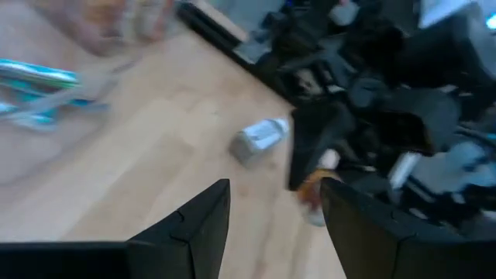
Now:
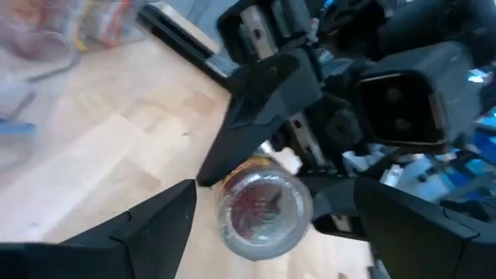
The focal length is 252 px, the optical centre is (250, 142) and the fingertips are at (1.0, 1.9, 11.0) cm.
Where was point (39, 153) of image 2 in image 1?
[109, 124]
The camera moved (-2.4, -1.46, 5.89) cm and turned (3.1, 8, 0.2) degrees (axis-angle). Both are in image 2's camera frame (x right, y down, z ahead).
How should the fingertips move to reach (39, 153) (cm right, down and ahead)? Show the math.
Same point in image 1: (109, 124)
Lens distortion: small, but the parallax is too slight for a reliable depth
Estimated depth ~ 22.3 cm
Right of the camera ~ -18.9 cm
Down from the camera ~ 1.0 cm
From the fingertips = (right, down, depth) - fingertips = (-18.9, 1.0, 22.3) - (1.0, 1.9, 11.0) = (-19.9, -0.9, 11.3) cm
Would closing now pinch that exact spot? no
